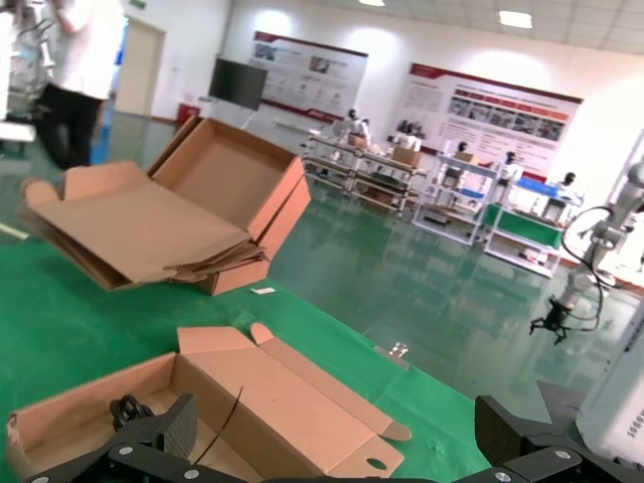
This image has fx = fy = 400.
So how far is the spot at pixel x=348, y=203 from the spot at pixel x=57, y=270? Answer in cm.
504.2 centimetres
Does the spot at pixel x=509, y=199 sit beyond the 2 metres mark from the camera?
yep
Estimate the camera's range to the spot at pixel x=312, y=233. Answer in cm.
382.9 centimetres
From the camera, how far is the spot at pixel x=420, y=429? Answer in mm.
571 millimetres
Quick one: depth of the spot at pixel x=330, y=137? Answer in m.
6.547 metres
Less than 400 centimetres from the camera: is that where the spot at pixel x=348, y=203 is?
nope
